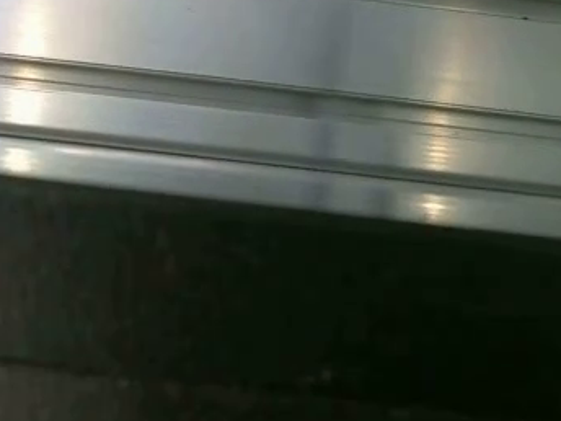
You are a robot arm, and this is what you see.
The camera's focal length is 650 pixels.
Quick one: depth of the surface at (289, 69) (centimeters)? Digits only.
20.9
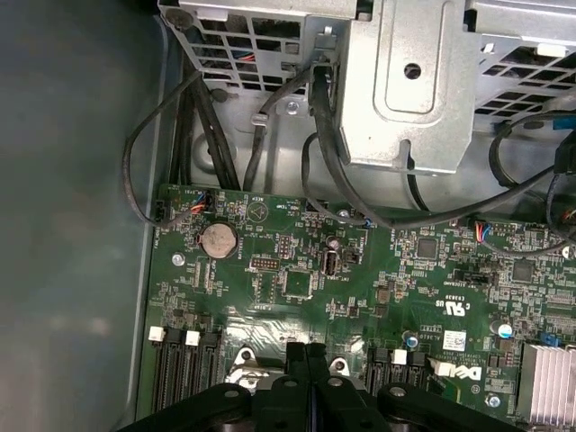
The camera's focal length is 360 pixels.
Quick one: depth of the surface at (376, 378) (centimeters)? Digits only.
20.2
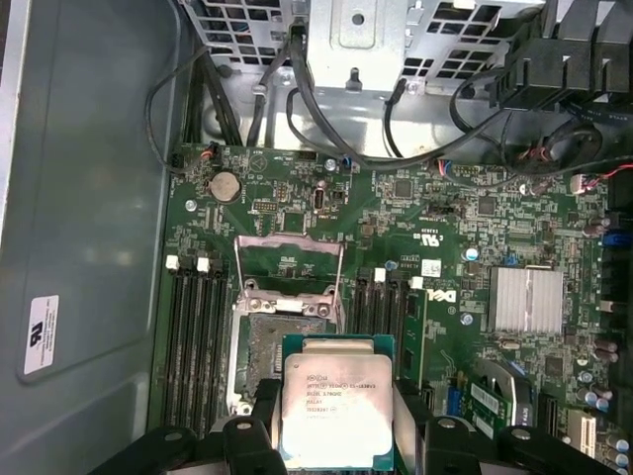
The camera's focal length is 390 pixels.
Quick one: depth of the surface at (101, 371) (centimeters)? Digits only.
20.8
